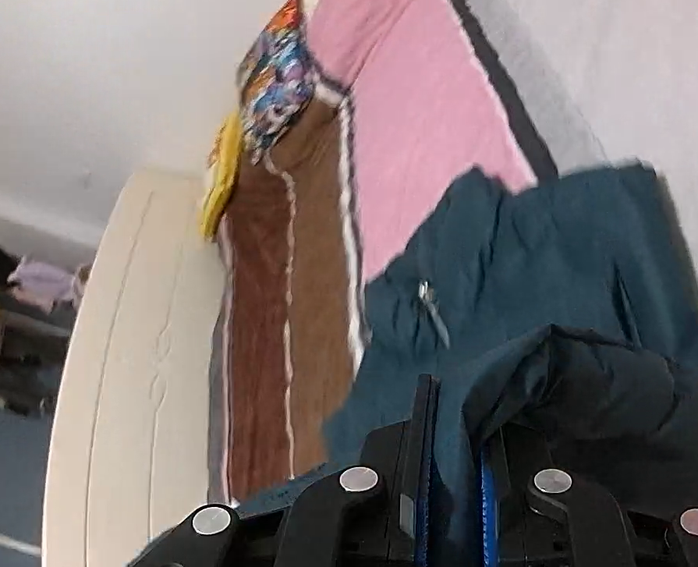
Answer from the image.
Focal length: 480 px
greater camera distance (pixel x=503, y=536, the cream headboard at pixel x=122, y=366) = The cream headboard at pixel x=122, y=366.
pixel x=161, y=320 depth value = 1.50m.
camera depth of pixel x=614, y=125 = 0.36m.
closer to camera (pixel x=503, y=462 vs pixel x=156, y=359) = Pixel x=503, y=462.
